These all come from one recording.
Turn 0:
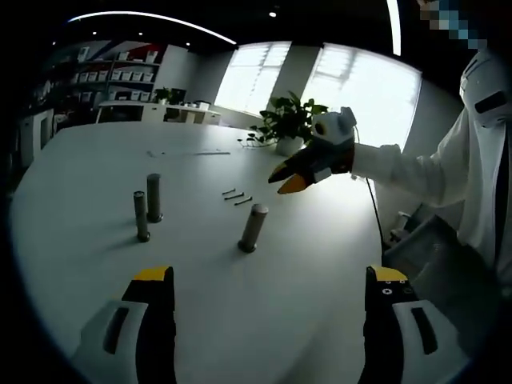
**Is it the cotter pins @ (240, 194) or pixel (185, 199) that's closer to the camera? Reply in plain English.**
Pixel (185, 199) is the nearer one.

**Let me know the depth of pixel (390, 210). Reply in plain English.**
It's 191.8 cm away.

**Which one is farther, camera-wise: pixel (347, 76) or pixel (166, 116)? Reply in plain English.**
That's pixel (166, 116).

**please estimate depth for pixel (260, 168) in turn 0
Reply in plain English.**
Looks like 55.7 cm.

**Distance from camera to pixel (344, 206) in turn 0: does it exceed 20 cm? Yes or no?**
Yes

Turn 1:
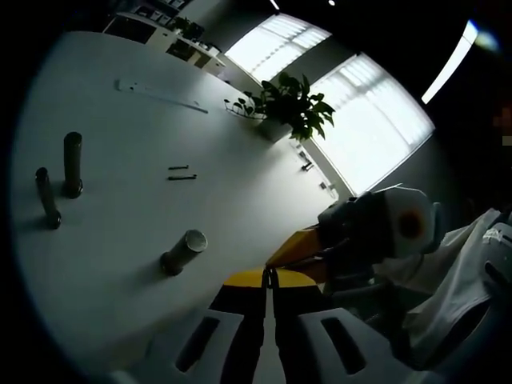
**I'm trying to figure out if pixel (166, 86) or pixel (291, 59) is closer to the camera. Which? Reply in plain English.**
Pixel (166, 86), by the look of it.

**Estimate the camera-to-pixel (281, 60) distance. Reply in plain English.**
Depth: 237.0 cm.

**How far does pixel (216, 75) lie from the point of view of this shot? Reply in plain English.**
About 248.1 cm from the camera.

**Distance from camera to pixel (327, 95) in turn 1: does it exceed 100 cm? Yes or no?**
Yes

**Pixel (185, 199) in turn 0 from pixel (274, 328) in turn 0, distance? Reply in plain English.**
Estimated: 24.0 cm.

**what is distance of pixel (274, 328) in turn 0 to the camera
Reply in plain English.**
Its depth is about 13.0 cm.

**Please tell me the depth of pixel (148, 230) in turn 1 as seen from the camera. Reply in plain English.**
I'd say 14.5 cm.

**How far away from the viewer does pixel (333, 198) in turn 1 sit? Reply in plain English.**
That's 136.8 cm.

